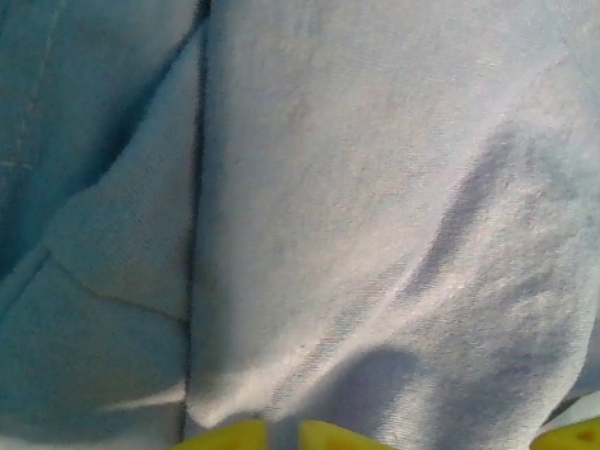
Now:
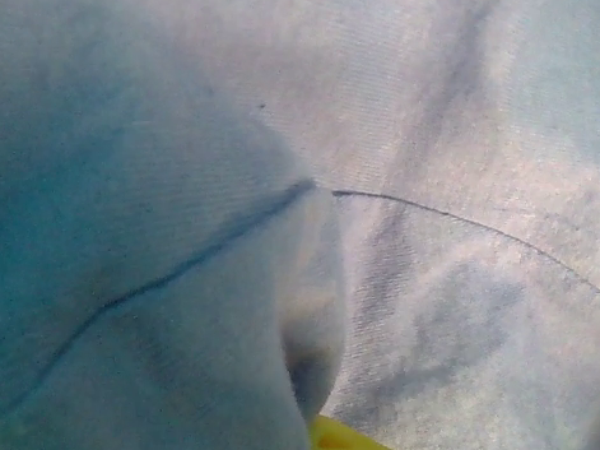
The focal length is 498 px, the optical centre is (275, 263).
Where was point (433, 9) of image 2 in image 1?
out of view
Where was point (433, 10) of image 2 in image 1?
out of view
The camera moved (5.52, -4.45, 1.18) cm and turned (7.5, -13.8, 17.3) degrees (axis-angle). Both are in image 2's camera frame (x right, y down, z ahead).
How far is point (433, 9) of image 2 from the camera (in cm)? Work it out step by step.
Match in image 1: out of view, so can't triangulate
Estimated depth ≈ 9.5 cm
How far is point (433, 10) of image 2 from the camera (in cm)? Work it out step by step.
Match in image 1: out of view, so can't triangulate
Estimated depth ≈ 9.5 cm
